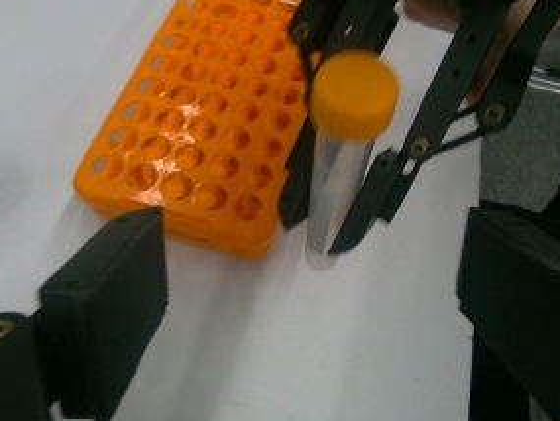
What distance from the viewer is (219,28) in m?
0.320

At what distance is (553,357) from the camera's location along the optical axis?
0.238 ft

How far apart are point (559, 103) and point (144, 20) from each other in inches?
51.99

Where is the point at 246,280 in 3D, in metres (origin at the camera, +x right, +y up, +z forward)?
(-0.022, -0.046, 0.281)

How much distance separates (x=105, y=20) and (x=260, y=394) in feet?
1.112

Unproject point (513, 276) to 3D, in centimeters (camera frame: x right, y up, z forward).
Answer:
(4.4, -1.2, 8.1)

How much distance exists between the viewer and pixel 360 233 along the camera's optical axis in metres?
0.146

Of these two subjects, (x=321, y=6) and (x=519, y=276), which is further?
(x=321, y=6)

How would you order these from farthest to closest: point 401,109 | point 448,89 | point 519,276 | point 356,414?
point 401,109
point 356,414
point 448,89
point 519,276

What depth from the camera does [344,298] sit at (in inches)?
11.04

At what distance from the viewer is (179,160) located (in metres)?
0.265

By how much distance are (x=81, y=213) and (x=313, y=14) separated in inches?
8.89

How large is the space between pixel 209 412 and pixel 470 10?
23.3 centimetres

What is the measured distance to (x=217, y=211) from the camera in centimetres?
24.7

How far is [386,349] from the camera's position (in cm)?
26.8

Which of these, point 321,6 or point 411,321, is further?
point 411,321

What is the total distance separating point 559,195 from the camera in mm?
550

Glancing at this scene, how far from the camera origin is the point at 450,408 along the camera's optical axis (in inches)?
10.04

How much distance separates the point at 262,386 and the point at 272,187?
0.118 m

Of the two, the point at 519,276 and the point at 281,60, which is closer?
the point at 519,276

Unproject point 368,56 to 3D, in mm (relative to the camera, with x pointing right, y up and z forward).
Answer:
(21, 38, 103)

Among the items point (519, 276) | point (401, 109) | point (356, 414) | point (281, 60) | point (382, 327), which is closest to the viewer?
point (519, 276)

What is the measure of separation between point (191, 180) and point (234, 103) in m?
0.065
